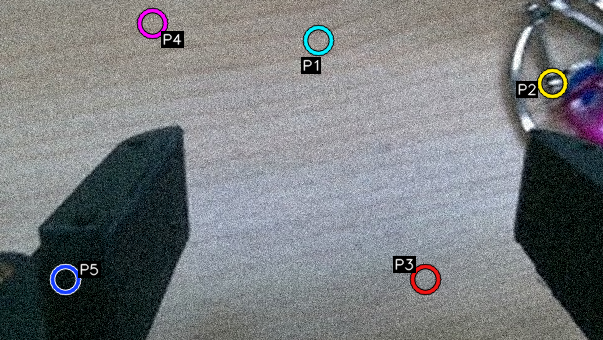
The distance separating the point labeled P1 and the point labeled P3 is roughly 7.6 cm.
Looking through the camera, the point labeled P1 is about 16.1 cm away.
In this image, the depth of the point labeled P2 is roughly 15.1 cm.
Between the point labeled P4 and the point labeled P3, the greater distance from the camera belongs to the point labeled P4.
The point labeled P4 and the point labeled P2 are 11.9 cm apart.
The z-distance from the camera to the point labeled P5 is 6.7 cm.
